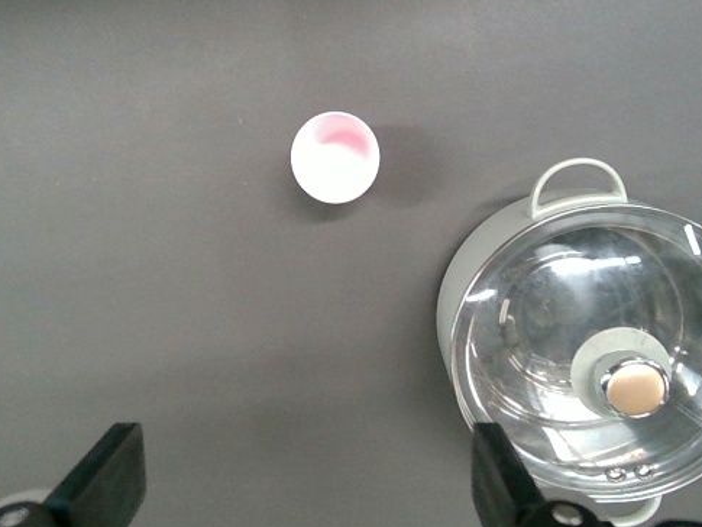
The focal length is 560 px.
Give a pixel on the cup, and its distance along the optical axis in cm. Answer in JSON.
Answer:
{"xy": [333, 155], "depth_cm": 52.0}

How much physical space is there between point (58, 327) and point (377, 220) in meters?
0.374

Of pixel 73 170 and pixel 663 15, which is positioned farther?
pixel 73 170

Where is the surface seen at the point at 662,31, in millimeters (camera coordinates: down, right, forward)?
(-214, 286, 512)

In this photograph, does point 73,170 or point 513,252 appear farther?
point 73,170

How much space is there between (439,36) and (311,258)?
250mm

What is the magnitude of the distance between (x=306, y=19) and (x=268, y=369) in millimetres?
361

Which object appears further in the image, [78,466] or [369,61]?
[369,61]

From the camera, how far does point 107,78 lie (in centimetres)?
56.0

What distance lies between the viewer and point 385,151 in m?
0.554

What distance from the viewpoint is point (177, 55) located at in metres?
0.550

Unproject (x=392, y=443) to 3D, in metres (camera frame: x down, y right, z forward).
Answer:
(0.194, 0.045, 0.610)

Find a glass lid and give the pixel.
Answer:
(612,346)

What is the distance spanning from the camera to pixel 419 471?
61.4 cm

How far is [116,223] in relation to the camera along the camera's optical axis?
58.8 centimetres

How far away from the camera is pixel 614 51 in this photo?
519 mm

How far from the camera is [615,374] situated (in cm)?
38.8

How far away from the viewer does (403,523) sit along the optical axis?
0.628 meters

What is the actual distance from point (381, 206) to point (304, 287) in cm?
11.6
